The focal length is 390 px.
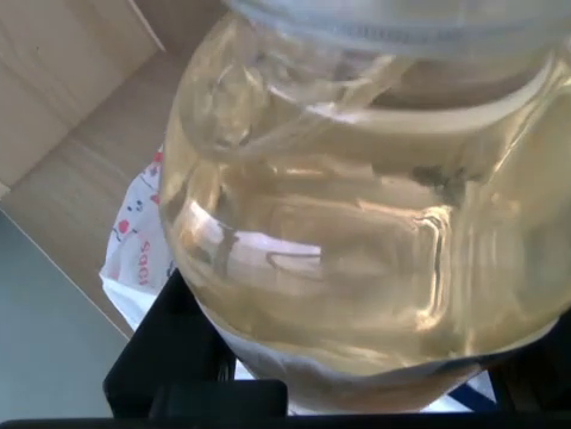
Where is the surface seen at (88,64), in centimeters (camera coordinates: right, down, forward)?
(-27.1, -20.7, 55.6)

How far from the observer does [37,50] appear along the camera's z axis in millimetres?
512

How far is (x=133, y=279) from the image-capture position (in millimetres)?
307

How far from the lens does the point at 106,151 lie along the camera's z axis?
0.57 meters

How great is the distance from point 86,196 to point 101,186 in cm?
2.3

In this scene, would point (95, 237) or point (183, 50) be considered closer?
point (95, 237)

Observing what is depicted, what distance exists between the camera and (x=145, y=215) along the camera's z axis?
355mm

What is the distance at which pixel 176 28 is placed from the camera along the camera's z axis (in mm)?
602

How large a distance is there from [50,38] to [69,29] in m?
0.03

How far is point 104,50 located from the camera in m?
0.56

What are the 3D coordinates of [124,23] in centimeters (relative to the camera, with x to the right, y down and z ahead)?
(-22.6, -26.9, 56.1)

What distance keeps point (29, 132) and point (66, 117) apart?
0.05 m

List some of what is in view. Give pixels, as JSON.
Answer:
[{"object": "bottle", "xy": [399, 238]}]

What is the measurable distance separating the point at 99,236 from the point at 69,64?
24.6cm

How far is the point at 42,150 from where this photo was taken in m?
0.56

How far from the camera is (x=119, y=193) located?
0.51m
